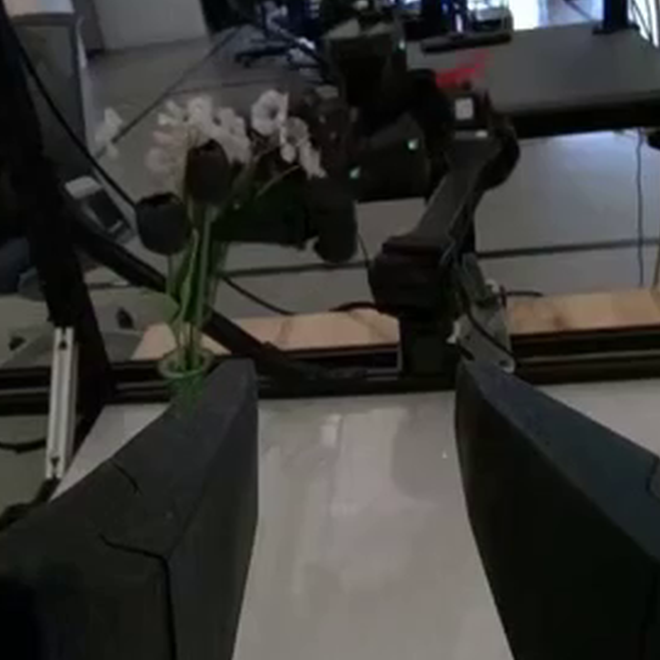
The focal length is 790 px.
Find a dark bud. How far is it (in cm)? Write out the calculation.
Pixel: (159, 213)
Endpoints: (156, 195), (170, 254)
Size in the image = √((170 − 156)² + (254 − 195)²) = 61 px
Real size ≈ 4.2 cm
Distance from the camera = focal length × real size ÷ size in the image = 790 × 4.2 ÷ 61 = 54.4 cm
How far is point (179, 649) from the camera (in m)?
0.061
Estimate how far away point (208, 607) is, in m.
0.071
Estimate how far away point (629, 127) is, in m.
1.194
